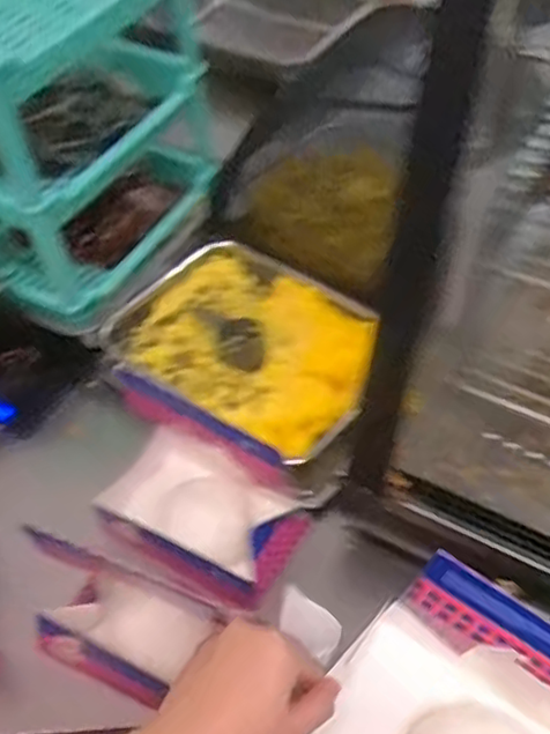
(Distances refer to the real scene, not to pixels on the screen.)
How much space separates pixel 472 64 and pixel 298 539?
0.448 metres

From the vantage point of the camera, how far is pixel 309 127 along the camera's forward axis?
107.3cm

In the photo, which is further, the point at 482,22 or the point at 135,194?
the point at 135,194

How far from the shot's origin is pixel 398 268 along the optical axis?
19.17 inches

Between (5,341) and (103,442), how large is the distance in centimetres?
15.8

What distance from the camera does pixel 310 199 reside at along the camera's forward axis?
104.2 cm

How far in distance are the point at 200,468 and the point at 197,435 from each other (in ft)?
0.119

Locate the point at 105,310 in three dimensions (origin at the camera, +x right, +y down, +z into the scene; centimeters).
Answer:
(-19.6, -6.5, 87.2)

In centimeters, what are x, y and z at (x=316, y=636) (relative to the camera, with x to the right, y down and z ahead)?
(2.7, 17.8, 48.0)

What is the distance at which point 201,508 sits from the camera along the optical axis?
711 mm

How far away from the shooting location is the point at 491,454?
1.996 feet

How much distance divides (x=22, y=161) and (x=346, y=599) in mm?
579

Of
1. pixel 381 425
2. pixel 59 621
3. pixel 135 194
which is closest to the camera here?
pixel 381 425

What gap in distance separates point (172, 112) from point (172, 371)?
31.4cm

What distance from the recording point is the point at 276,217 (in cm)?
103.7

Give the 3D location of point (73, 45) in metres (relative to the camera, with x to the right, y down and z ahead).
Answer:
(-0.212, -0.336, 0.813)

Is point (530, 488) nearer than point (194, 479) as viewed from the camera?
Yes

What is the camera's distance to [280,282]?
2.899 ft

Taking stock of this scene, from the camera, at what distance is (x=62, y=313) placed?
865mm

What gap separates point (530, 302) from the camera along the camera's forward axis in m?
0.716

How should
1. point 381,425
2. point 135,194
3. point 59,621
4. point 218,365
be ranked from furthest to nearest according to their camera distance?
point 135,194 > point 218,365 > point 59,621 > point 381,425

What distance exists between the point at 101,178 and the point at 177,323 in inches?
7.08
